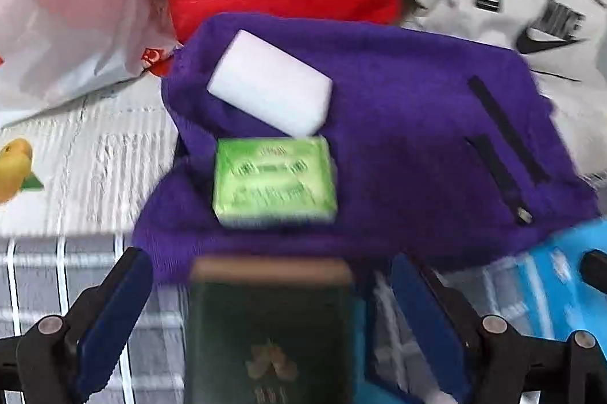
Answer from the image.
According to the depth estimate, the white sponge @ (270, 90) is 24.8 centimeters from the camera.
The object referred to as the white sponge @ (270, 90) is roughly 8.6 centimeters long.
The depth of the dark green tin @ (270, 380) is 13.3 centimeters.
